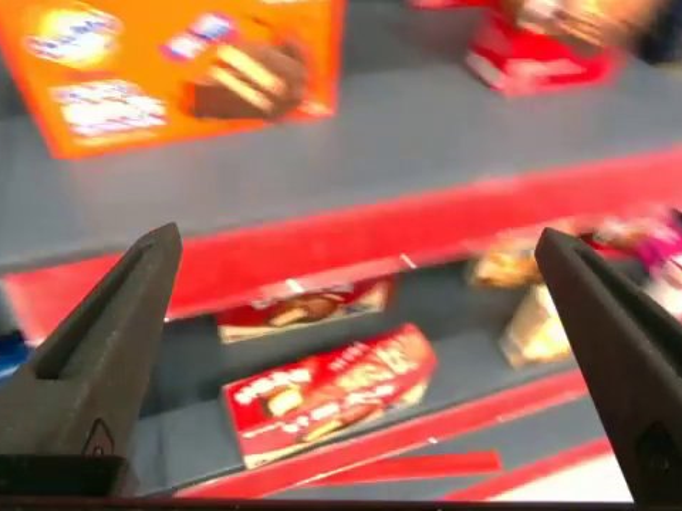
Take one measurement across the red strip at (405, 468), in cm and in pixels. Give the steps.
Actual size ~ 24.5 cm
Endpoints: (329, 474), (499, 461)
Size in pixels = sqrt((499 - 329)**2 + (474 - 461)**2) = 170 px
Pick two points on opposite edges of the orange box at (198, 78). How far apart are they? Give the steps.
Actual size ~ 19.7 cm
Endpoints: (14, 78), (337, 78)
Size in pixels = 337 - 14 = 323 px
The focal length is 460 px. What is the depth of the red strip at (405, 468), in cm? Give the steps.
Depth = focal length * actual size / size in pixels = 460 * 24.5 / 170 = 66.3 cm
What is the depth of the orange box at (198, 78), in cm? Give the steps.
Depth = focal length * actual size / size in pixels = 460 * 19.7 / 323 = 28.1 cm
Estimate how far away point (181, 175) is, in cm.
29.0
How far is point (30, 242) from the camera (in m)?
0.244
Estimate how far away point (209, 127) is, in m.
0.317
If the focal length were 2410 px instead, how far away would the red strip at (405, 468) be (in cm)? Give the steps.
Depth = focal length * actual size / size in pixels = 2410 * 24.5 / 170 = 347.3 cm
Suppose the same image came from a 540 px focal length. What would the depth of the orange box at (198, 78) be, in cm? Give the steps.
Depth = focal length * actual size / size in pixels = 540 * 19.7 / 323 = 32.9 cm
